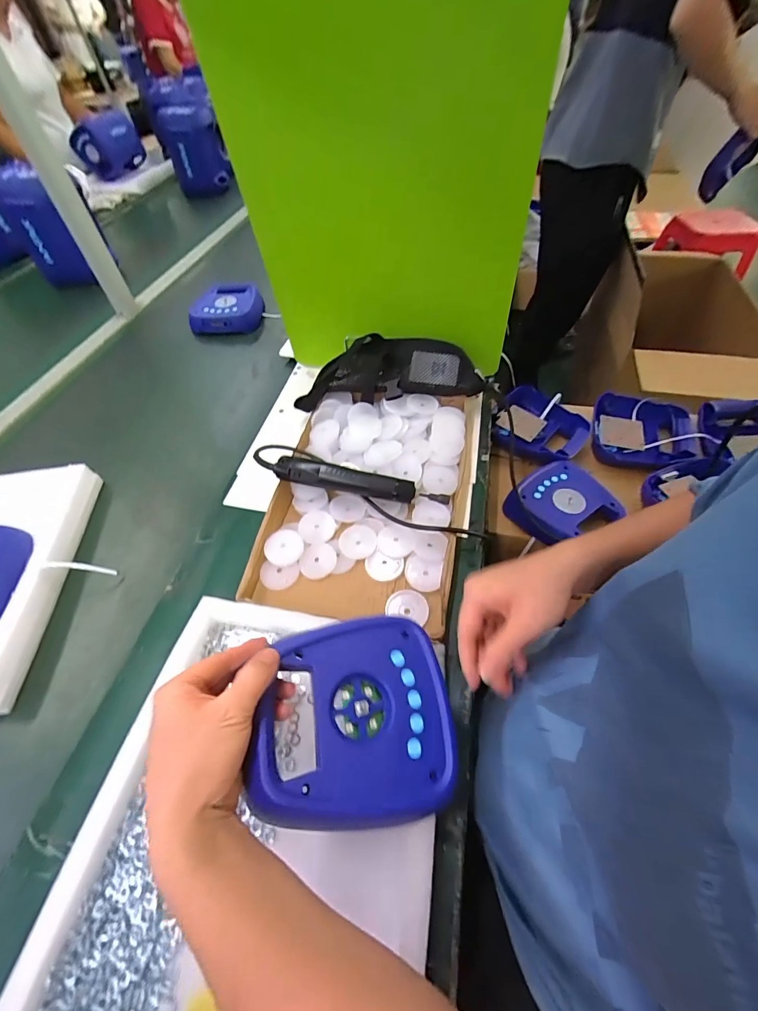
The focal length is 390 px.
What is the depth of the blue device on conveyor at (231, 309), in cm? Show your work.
Edges: (189, 310), (264, 309)
Real span ≈ 18.3 cm
Span in pixels = sqrt((264 - 189)^2 + (310 - 309)^2) = 75 px
Depth = focal length * real span / span in pixels = 390 * 18.3 / 75 = 95.2 cm
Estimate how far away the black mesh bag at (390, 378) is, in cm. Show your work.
Edges: (294, 401), (486, 381)
Real span ≈ 32.7 cm
Span in pixels = sqrt((486 - 294)^2 + (401 - 381)^2) = 193 px
Depth = focal length * real span / span in pixels = 390 * 32.7 / 193 = 66.1 cm
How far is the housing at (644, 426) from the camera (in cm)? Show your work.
Edges: (592, 426), (698, 445)
Real span ≈ 21.3 cm
Span in pixels = sqrt((698 - 592)^2 + (445 - 426)^2) = 108 px
Depth = focal length * real span / span in pixels = 390 * 21.3 / 108 = 76.9 cm
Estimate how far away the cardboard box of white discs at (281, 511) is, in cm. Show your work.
Edges: (480, 396), (432, 639)
Real span ≈ 36.5 cm
Span in pixels = sqrt((480 - 432)^2 + (639 - 396)^2) = 248 px
Depth = focal length * real span / span in pixels = 390 * 36.5 / 248 = 57.4 cm
